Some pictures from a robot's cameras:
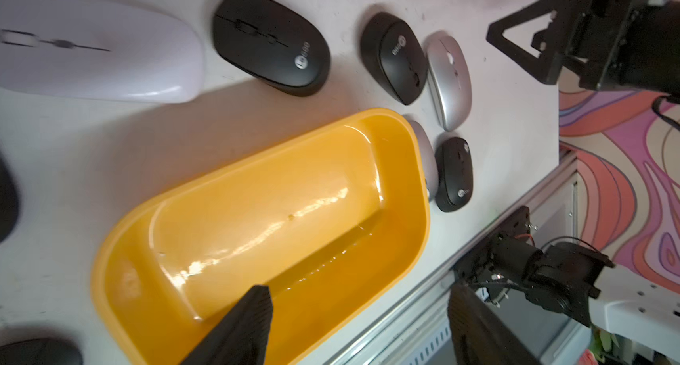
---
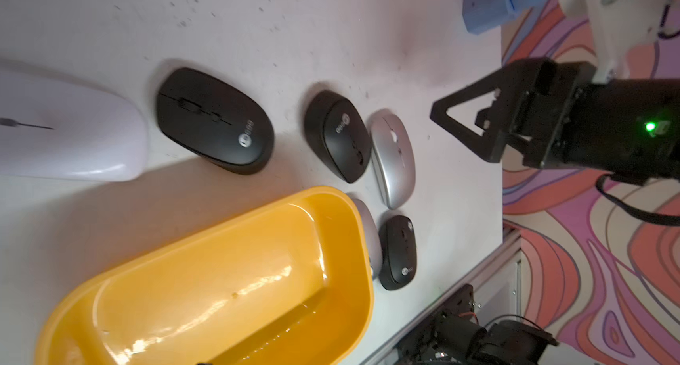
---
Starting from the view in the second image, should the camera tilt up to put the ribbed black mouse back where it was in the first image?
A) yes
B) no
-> B
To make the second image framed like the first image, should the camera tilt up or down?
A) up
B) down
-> B
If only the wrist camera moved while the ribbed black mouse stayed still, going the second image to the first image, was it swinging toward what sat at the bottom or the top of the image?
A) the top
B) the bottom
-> B
